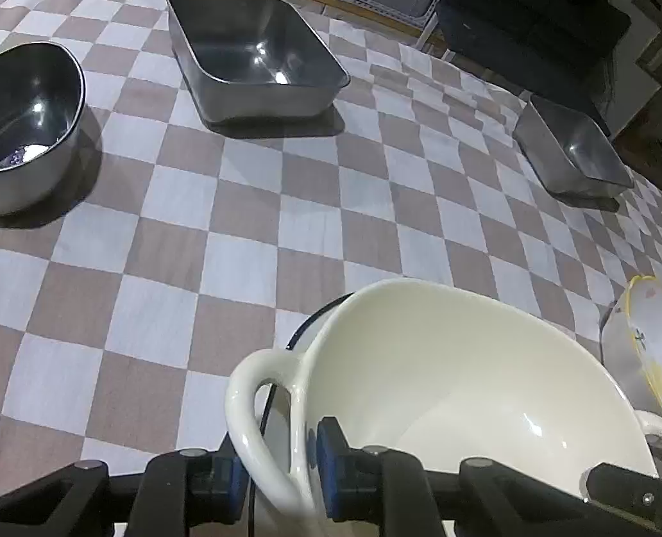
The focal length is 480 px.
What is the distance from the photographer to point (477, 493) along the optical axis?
0.082m

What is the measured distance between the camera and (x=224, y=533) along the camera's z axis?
0.541 ft

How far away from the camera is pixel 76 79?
0.735ft

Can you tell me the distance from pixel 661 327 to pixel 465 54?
1.442 m

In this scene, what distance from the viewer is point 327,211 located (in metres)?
0.296

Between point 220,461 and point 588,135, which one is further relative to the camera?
point 588,135

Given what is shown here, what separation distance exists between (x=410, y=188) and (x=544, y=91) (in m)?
1.630

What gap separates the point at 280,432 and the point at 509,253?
0.849 ft

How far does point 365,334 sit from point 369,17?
1.984m

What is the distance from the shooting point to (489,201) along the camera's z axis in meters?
0.374

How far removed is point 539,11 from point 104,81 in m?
1.964

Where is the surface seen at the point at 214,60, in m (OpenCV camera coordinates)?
(-0.089, -0.169, 0.352)

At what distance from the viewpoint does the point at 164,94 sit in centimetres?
30.5

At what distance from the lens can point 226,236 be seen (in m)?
0.256

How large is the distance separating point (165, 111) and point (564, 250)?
0.335m

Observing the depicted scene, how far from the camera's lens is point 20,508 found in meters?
0.066

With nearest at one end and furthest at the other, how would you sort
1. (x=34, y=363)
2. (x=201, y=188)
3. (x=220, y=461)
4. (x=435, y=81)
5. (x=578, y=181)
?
(x=220, y=461) < (x=34, y=363) < (x=201, y=188) < (x=578, y=181) < (x=435, y=81)

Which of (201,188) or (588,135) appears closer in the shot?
(201,188)

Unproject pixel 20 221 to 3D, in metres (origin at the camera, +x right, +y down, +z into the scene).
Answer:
(-0.160, -0.029, 0.212)

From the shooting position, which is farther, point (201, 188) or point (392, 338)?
point (201, 188)

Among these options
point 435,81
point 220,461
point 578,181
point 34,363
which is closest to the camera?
point 220,461

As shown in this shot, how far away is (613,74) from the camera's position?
1.904 meters

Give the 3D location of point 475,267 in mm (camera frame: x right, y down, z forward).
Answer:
(99, -2, 321)
